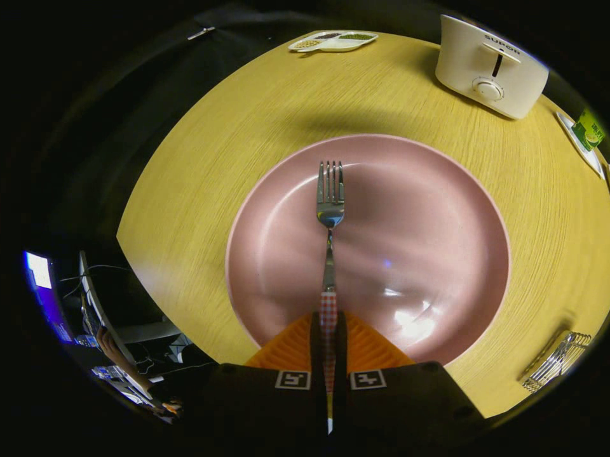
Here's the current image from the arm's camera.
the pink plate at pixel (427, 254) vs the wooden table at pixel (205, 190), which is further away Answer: The wooden table is farther.
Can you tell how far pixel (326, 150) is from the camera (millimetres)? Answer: Around 152 millimetres.
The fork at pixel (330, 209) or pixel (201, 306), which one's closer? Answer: The fork at pixel (330, 209) is nearer the lens.
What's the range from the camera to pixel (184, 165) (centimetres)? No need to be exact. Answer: 23 centimetres.
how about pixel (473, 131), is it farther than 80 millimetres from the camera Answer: yes
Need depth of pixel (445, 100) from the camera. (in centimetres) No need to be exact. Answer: Close to 16 centimetres.
